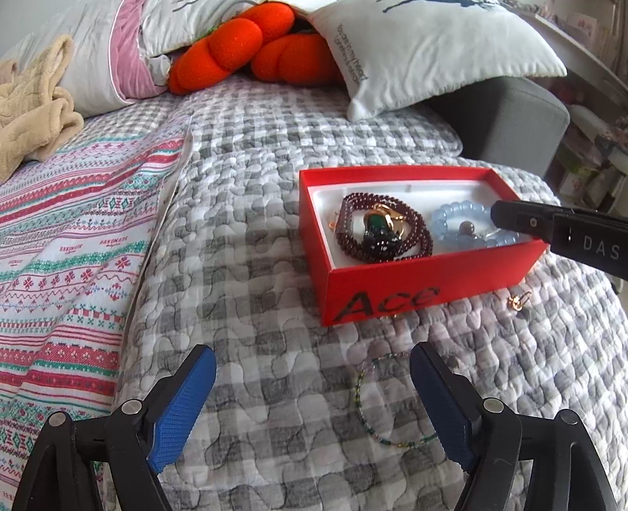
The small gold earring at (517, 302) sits 7.7 inches from the camera.
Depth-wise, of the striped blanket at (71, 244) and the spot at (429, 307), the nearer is the spot at (429, 307).
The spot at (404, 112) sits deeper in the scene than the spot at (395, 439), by 12.6 inches.
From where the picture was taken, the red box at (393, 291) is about 6.5 inches away.
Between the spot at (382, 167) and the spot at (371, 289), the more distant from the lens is the spot at (382, 167).
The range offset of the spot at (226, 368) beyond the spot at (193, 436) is 1.1 inches.
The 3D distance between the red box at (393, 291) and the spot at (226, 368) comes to 4.3 inches.
